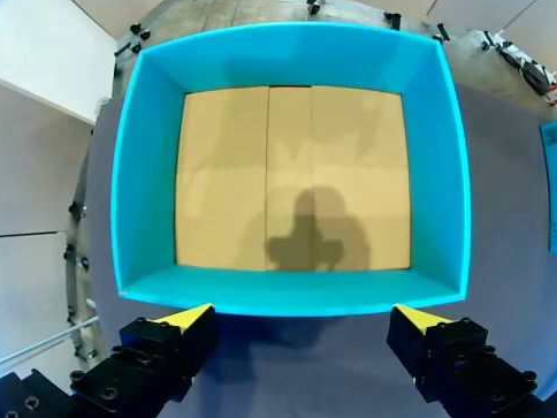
### What's the depth of the surface at column 411, row 76 in this frame? Give it in centimeters. Roughly is fine. Say it as you would aloud.
Twenty-seven centimetres.

### Tell me how far into the scene the surface at column 223, row 211 sits, measured from the camera. Give it in centimeters. Roughly is fine. Say it as you would aloud.
Thirty-five centimetres.

### Relative to the camera, is the surface at column 364, row 166 nearer than the surface at column 303, row 62? Reply YES or NO.
NO.

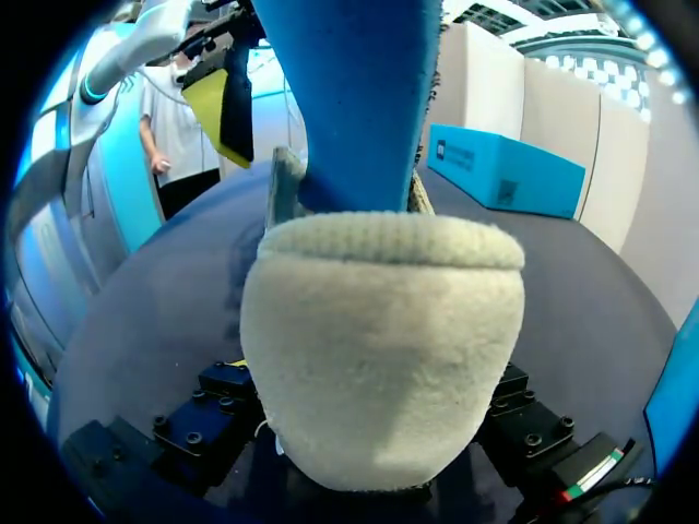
### What's the depth of the surface at column 389, row 378 in this frame? Give it in centimeters. Roughly is fine. Say it as you would aloud.
Four centimetres.

### Tell me how far into the scene the surface at column 528, row 323 sits, measured from the camera. Give it in centimeters. Roughly is fine. Say it as you would aloud.
Sixteen centimetres.

### Relative to the camera, is the surface at column 538, row 139 nearer than the surface at column 417, row 392? Reply YES or NO.
NO.

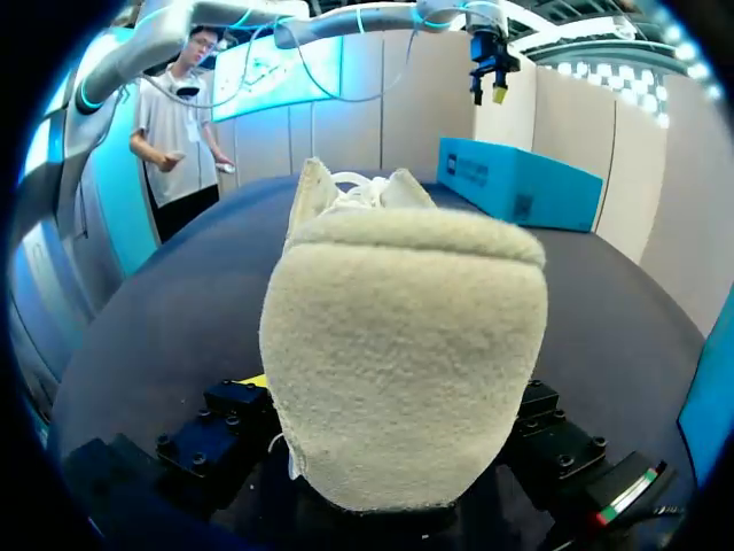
### What's the depth of the surface at column 262, row 401 in this frame? Give it in centimeters. Roughly is fine. Say it as you would aloud.
Seven centimetres.

### Tell me how far into the scene the surface at column 247, row 184 sits, measured from the camera. Give it in centimeters. Roughly is fine. Say it as you would aloud.
Seventy-two centimetres.

### Relative to the camera, is the surface at column 239, row 208 nearer than the surface at column 312, row 416? Reply YES or NO.
NO.

